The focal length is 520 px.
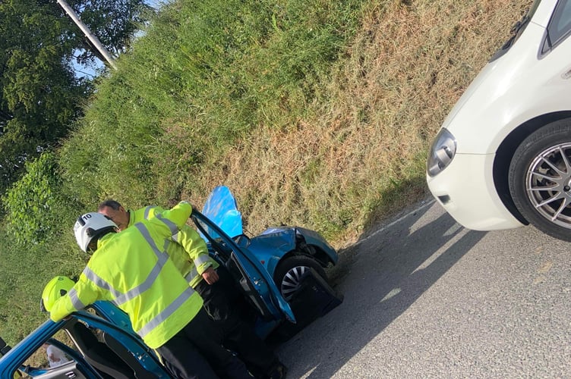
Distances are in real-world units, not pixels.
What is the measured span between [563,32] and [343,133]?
4.18 m

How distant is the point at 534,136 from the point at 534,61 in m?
0.51

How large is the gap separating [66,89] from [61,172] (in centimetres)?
488

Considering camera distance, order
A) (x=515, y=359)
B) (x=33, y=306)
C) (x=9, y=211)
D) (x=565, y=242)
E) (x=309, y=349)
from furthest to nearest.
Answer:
(x=9, y=211) → (x=33, y=306) → (x=309, y=349) → (x=565, y=242) → (x=515, y=359)

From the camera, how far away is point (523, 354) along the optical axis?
3.05 m

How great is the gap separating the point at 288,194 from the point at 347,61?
2195 mm

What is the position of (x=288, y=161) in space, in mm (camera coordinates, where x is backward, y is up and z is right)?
(-8078, 431, 41)

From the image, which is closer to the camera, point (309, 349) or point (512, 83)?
point (512, 83)

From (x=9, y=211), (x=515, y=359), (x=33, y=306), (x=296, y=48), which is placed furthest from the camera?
(x=9, y=211)

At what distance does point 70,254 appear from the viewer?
13.4 m

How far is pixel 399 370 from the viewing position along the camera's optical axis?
359 centimetres

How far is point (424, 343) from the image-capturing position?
367 cm

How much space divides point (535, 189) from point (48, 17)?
20.9 meters

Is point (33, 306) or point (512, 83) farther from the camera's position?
point (33, 306)

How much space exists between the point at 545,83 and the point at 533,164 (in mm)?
569

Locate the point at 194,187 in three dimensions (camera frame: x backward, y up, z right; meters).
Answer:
(-10.25, 0.04, -1.81)

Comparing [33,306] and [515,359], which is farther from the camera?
[33,306]

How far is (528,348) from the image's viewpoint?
307cm

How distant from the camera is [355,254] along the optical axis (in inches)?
242

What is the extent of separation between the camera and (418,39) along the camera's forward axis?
7.26 metres

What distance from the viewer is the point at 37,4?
74.7 ft

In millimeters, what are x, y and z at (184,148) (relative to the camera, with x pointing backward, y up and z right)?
(-10352, 826, -2007)

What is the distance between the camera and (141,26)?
1348cm
